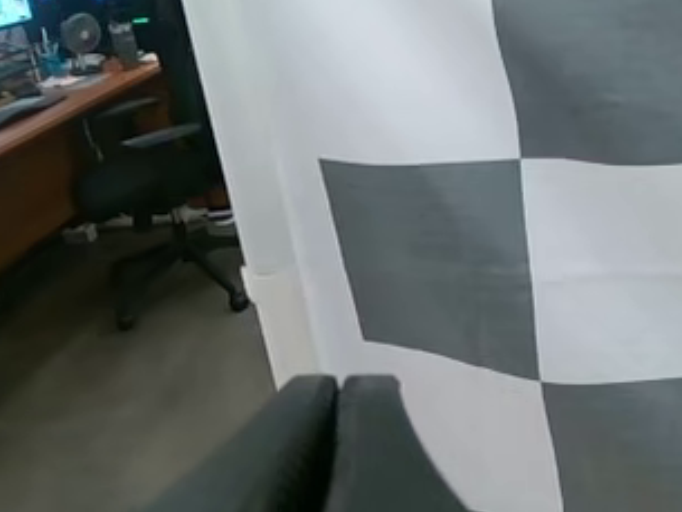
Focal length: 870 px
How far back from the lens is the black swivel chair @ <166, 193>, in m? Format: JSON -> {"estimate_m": 3.14}
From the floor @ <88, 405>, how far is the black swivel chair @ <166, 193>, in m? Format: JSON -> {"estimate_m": 0.80}
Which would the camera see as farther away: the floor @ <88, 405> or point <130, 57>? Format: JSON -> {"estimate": "point <130, 57>"}
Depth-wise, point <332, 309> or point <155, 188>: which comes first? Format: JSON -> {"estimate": "point <332, 309>"}
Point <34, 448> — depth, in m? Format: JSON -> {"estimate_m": 2.58}
